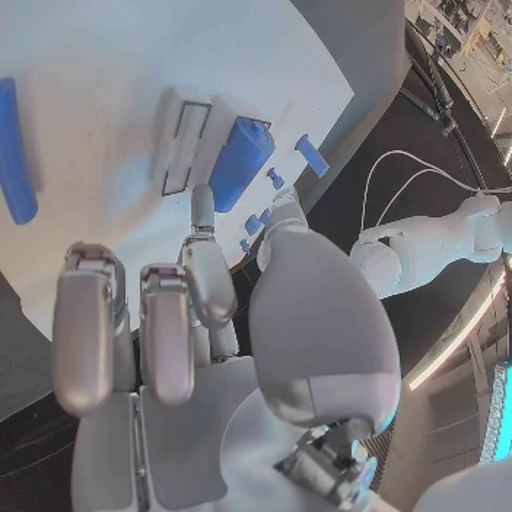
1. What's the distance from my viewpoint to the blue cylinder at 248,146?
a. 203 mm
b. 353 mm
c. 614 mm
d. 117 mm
d. 117 mm
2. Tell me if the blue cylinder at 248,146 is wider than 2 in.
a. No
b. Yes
a. No
